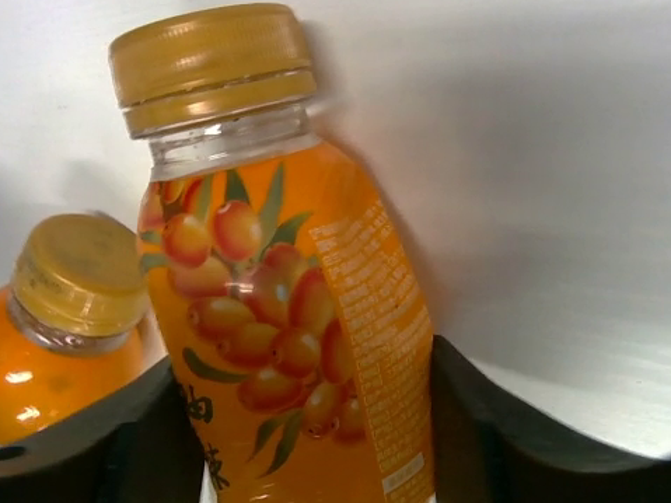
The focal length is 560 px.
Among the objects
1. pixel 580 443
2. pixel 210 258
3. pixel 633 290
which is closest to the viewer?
pixel 580 443

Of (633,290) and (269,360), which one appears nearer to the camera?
(269,360)

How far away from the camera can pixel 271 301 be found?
0.332 ft

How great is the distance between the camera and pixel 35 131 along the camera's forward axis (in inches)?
7.52

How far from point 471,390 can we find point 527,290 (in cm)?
4.4

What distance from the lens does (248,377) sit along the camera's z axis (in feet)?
0.34

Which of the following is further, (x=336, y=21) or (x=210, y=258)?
(x=336, y=21)

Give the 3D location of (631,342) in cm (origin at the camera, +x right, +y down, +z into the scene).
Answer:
(7.1, 2.2, 13.1)

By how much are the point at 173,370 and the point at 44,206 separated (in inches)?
5.06

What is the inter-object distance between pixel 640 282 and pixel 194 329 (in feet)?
0.32

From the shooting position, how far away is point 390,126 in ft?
0.44

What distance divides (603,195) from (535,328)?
0.127ft

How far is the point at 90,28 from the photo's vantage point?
161 mm

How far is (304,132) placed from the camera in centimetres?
11.1

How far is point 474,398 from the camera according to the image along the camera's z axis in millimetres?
98

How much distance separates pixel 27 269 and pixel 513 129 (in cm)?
14.2

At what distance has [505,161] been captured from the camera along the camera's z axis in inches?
4.94

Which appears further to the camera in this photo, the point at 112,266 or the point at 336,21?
the point at 112,266

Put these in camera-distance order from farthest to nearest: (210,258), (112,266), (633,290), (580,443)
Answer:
1. (112,266)
2. (633,290)
3. (210,258)
4. (580,443)

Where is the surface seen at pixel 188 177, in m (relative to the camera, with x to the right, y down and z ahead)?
(-0.027, -0.013, 0.102)

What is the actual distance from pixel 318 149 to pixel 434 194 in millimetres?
39

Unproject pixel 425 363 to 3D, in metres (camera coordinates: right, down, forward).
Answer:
(0.020, 0.025, 0.123)

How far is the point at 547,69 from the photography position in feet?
0.37
